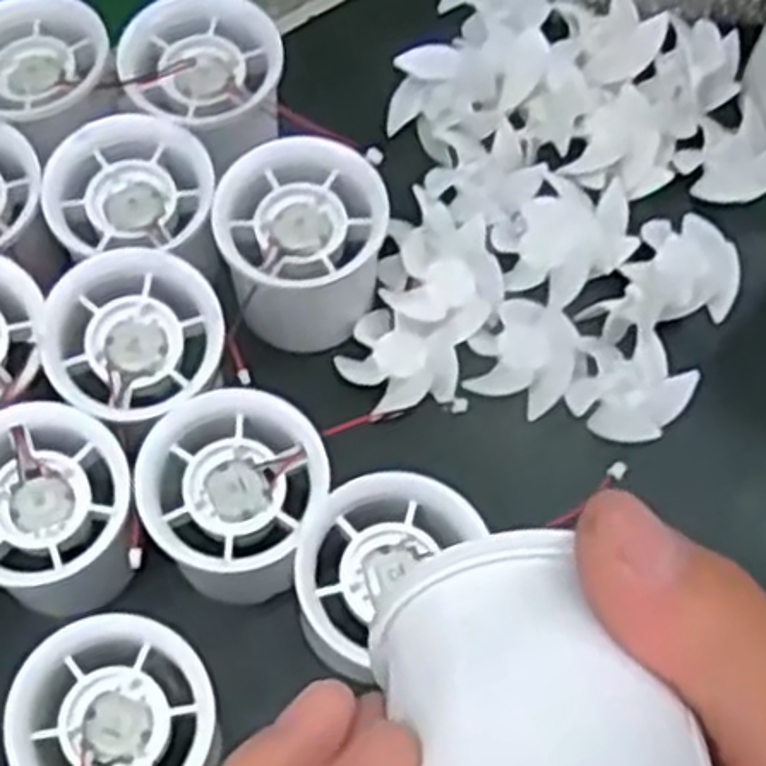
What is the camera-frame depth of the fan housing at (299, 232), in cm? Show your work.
Edges: (299, 136), (299, 353)
Real span across the view ~ 7.4 cm
Span in pixels = 353 - 136 = 217 px
Focal length ~ 1110 px
Distance = focal length * real span / span in pixels = 1110 * 7.4 / 217 = 37.9 cm
